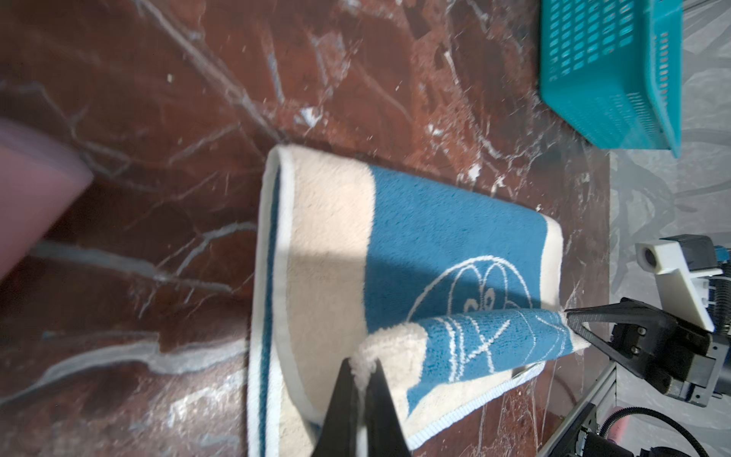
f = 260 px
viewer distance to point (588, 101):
32 centimeters
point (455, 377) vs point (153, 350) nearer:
point (153, 350)
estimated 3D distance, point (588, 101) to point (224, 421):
46 centimeters
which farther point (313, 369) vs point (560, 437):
point (560, 437)
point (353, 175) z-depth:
14 centimeters
